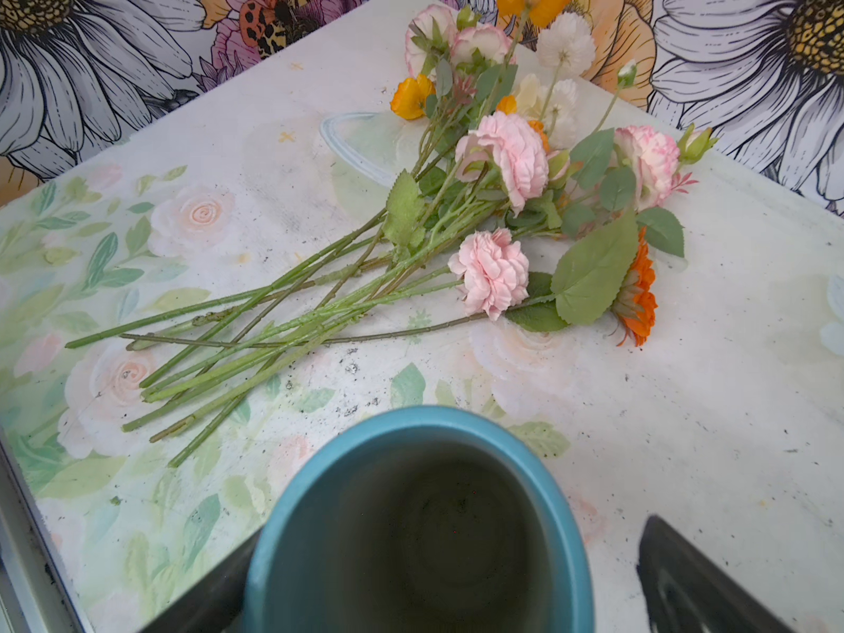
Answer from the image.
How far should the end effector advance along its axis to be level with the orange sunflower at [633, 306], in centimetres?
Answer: 21 centimetres
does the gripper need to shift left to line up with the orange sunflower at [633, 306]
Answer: No
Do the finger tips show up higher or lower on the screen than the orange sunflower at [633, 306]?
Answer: Lower
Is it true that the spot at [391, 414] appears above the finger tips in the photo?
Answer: Yes
